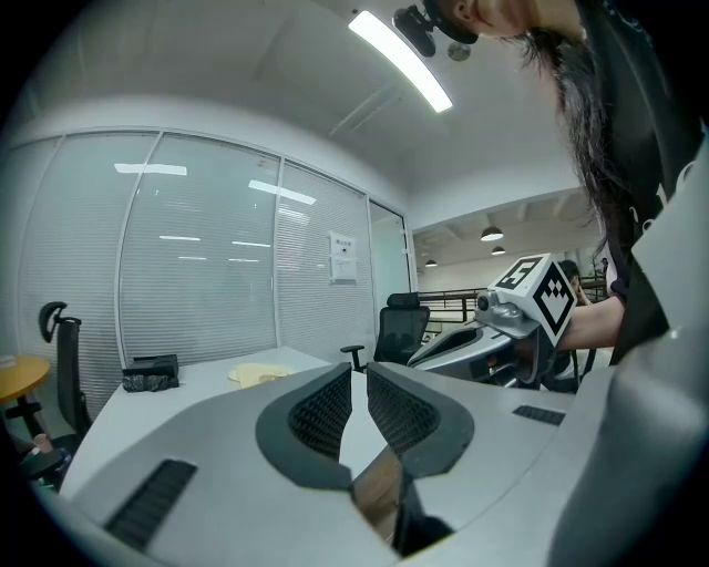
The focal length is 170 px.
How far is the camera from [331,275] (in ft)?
4.983

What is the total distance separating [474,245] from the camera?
11.814 feet

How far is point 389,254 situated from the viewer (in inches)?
87.82

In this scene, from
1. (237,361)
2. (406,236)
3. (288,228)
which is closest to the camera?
(237,361)

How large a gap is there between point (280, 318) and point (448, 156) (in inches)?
127.80

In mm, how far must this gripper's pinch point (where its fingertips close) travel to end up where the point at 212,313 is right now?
1189

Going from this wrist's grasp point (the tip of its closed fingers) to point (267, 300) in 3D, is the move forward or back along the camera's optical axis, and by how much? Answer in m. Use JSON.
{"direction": "forward", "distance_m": 1.008}

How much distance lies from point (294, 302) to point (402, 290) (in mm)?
1629

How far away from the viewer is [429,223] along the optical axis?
94.69 inches

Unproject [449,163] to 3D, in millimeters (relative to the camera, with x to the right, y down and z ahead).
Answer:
(1513, -1926, 2131)

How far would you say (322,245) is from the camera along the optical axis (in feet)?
4.860

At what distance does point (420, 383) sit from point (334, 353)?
1516 millimetres

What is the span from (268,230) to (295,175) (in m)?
0.625

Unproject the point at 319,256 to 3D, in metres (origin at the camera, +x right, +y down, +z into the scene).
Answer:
(-0.309, -0.238, 1.447)

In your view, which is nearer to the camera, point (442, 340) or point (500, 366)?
point (500, 366)

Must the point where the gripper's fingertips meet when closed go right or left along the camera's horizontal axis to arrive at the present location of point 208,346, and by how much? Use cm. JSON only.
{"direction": "left", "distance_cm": 92.8}

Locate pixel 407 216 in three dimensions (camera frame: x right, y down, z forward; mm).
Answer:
(870, -1111, 2600)

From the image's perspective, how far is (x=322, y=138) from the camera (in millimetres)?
1567

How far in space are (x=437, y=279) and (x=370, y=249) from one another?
3014 mm

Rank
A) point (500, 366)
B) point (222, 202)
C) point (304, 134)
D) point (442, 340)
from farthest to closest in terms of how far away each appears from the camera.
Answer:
point (304, 134)
point (222, 202)
point (442, 340)
point (500, 366)

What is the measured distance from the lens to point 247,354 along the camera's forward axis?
0.934 m

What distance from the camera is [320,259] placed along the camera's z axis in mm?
1454

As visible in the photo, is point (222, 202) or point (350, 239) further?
point (350, 239)

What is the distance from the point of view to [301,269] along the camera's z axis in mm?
1324

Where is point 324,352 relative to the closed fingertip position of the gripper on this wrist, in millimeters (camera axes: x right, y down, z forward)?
(-274, 552, 1273)

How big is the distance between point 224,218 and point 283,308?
30.42 inches
